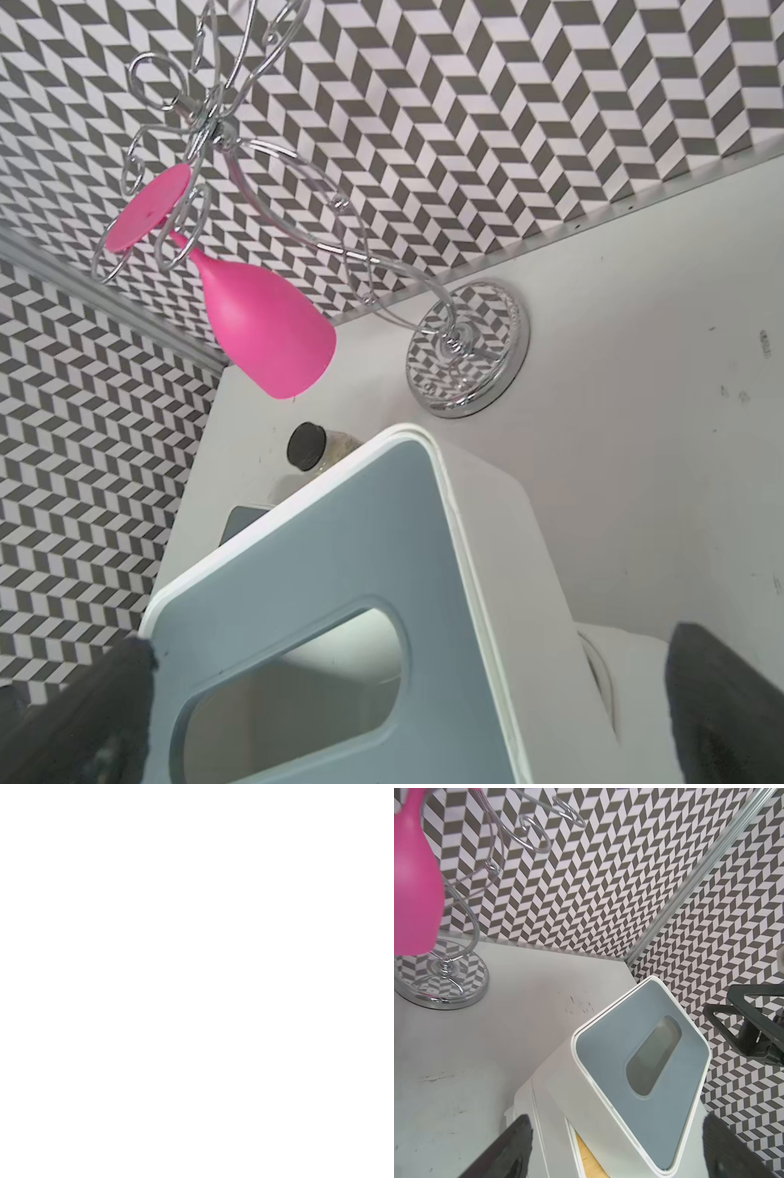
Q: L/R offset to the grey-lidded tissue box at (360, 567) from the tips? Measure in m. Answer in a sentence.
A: The left-right offset of the grey-lidded tissue box at (360, 567) with respect to the end effector is 0.008 metres to the left.
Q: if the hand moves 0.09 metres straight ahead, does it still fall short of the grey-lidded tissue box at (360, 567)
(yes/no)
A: No
